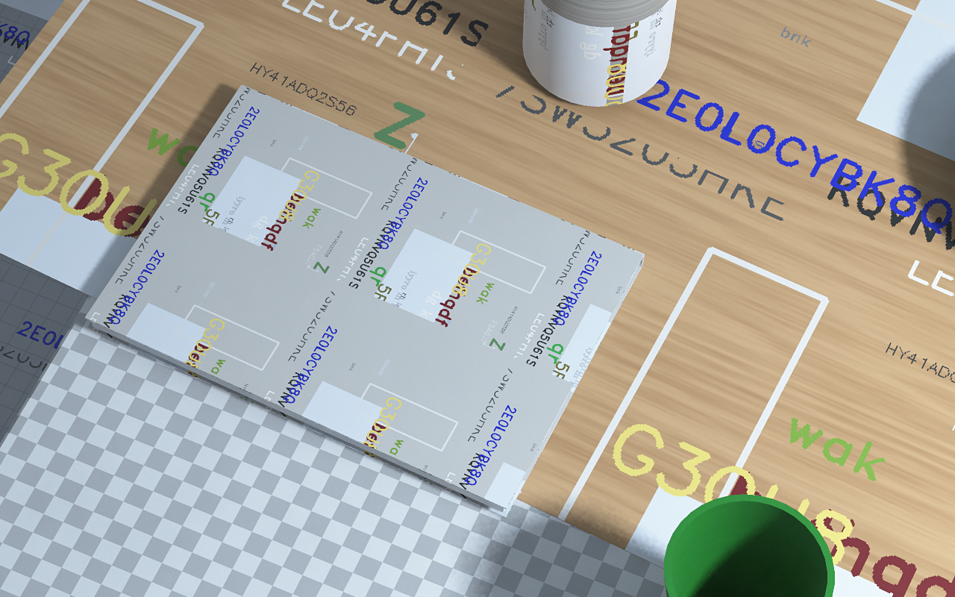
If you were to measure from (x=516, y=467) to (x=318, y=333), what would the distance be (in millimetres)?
113

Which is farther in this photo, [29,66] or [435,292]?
[29,66]

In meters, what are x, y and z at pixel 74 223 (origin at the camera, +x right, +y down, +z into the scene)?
(-0.192, -0.036, 1.144)

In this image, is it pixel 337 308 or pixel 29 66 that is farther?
pixel 29 66

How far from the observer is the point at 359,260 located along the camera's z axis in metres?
1.123

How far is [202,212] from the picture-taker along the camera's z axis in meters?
1.136

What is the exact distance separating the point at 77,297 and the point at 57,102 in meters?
0.780

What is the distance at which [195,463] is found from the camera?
3.544 ft

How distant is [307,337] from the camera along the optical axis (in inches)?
43.37

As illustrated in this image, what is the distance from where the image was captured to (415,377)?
1092 mm

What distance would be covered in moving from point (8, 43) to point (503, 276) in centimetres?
106.2

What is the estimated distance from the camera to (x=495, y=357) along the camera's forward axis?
109.7 cm

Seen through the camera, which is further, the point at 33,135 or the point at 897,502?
the point at 33,135

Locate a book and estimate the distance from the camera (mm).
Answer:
(369, 298), 1113 mm

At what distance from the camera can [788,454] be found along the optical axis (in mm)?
1085

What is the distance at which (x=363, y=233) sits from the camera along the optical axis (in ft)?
3.709

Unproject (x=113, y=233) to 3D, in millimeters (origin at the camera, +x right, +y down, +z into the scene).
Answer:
(-173, -31, 1141)

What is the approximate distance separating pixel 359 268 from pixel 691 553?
0.224 meters
